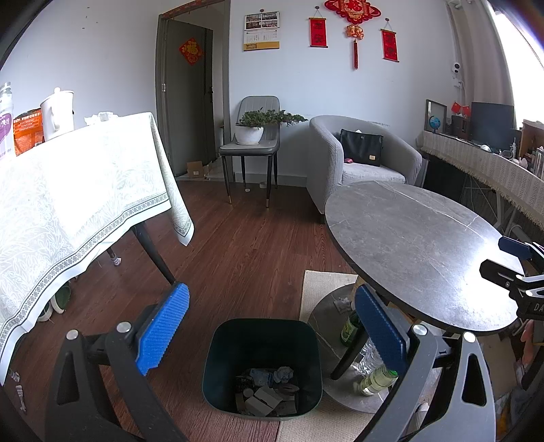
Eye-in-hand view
### whats closer to the camera pixel (156,234) or pixel (174,103)
Pixel (156,234).

### From this vantage point, how far off is pixel (211,383)? No need to be exact.
33 centimeters.

### Distance of pixel (225,119) from the lens? No need to be exact.
171 centimeters.

### Determine the additional camera distance of pixel (184,242) over pixel (380,181). No need to be exact.
13 centimeters.

### Q: distance between pixel (184,242) and pixel (156,234)? No need to be exact.
76 centimeters.

### In this picture, how far from the camera is pixel (336,340)? No need to be exact.
52 centimeters.

### Find the distance between pixel (211,383) and pixel (174,103). No need to be exact.
253 centimeters.

